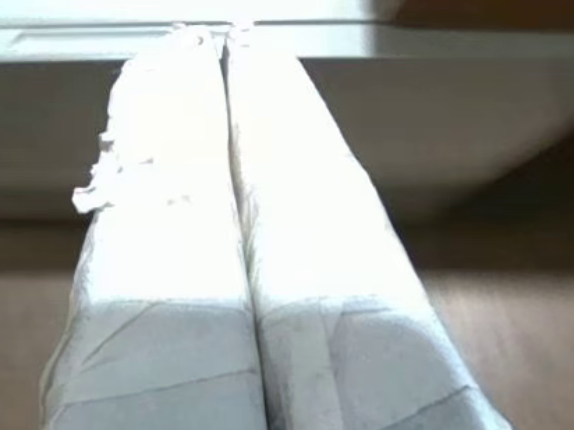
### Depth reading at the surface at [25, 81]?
Around 46.5 centimetres.

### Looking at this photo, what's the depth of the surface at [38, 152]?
The depth is 63.1 centimetres.

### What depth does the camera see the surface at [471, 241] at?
Roughly 106.7 centimetres.

